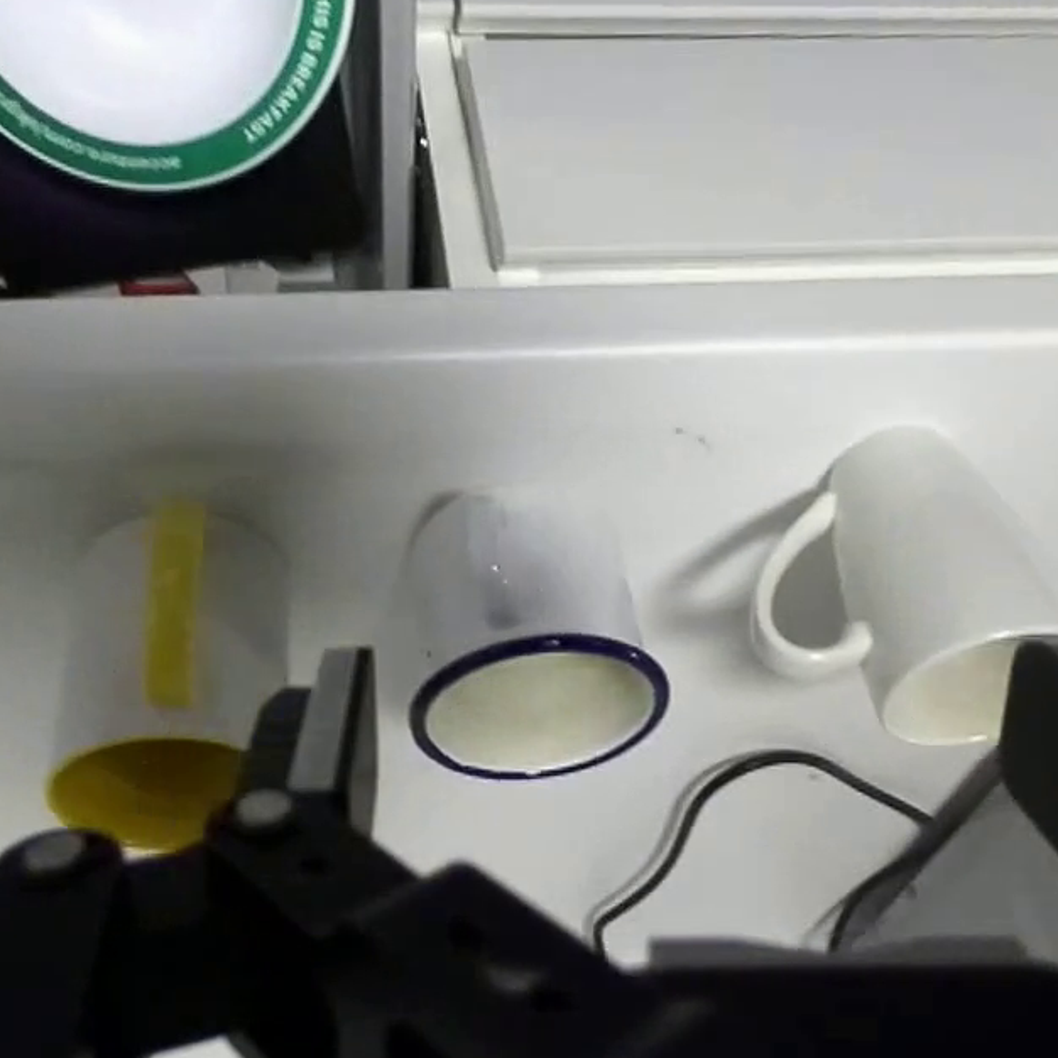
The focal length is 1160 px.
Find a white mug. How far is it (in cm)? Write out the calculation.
Position in the image: (545, 688)
Opposite edges: (535, 494), (541, 777)
Size in pixels = sqrt((541 - 535)**2 + (777 - 494)**2) = 283 px
Physical size ~ 10.7 cm
Depth = focal length * physical size / size in pixels = 1160 * 10.7 / 283 = 43.9 cm
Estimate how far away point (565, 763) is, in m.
0.44
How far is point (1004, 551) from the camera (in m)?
0.38
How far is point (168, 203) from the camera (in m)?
0.51
